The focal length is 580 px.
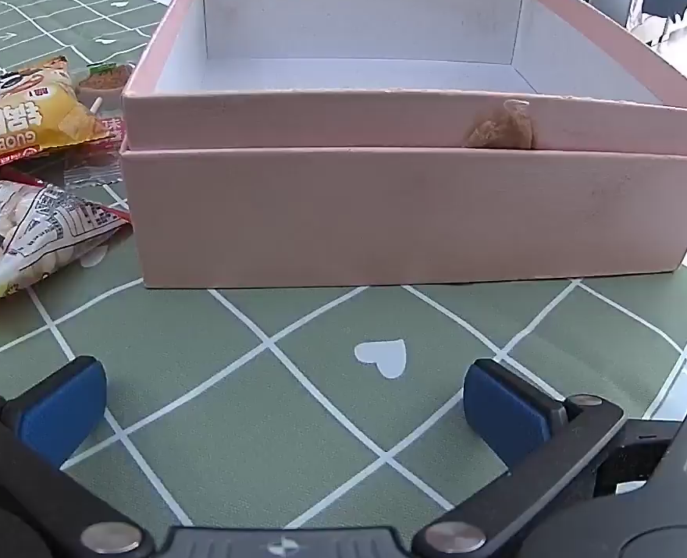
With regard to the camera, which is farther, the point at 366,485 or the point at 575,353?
the point at 575,353

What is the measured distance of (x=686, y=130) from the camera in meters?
0.16

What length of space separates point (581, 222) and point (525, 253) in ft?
0.07

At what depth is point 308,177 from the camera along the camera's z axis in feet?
0.52

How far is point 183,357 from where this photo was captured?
163mm

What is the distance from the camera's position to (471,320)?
0.599 ft

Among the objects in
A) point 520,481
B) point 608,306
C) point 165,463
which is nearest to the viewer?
point 520,481

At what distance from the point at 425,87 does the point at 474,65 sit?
55mm

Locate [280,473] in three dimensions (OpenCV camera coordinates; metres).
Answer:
(-0.015, 0.049, 0.139)

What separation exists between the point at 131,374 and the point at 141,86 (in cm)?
8.3

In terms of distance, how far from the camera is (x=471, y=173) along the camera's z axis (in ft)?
0.54

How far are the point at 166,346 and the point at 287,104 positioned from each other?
7.8 cm

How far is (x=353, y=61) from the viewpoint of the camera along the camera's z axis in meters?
0.33

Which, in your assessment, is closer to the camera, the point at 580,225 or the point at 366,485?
the point at 366,485

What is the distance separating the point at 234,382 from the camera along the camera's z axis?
6.26 inches

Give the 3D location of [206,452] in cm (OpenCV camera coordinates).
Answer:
(-3.4, 4.5, 14.2)

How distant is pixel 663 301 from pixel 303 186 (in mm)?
139

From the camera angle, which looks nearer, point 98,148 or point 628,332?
point 628,332

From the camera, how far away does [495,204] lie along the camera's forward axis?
6.79 inches

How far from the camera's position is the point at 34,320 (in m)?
0.17

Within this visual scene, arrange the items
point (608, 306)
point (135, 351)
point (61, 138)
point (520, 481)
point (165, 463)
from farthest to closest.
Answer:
1. point (61, 138)
2. point (608, 306)
3. point (135, 351)
4. point (165, 463)
5. point (520, 481)

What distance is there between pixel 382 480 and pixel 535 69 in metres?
0.26

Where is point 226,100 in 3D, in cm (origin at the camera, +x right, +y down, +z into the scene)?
(-3.0, -4.6, 14.4)
